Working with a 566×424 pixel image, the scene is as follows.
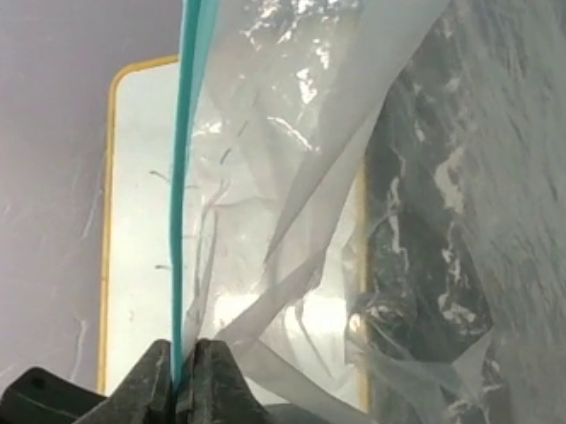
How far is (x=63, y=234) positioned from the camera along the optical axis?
624 millimetres

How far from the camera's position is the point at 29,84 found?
24.94 inches

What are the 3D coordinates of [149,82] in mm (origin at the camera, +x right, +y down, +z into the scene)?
(-105, -100, 580)

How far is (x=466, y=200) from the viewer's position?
1.281ft

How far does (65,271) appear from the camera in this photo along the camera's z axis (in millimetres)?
617

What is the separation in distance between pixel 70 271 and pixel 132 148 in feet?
0.415

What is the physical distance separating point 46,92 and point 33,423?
45.7 centimetres

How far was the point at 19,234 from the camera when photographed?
60.3cm

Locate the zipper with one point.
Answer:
(184,111)

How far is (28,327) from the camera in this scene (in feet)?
1.939

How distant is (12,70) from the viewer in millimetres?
627

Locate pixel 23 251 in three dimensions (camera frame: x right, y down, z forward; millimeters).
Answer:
(-217, 33, 601)

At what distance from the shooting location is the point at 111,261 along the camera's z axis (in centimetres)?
56.0
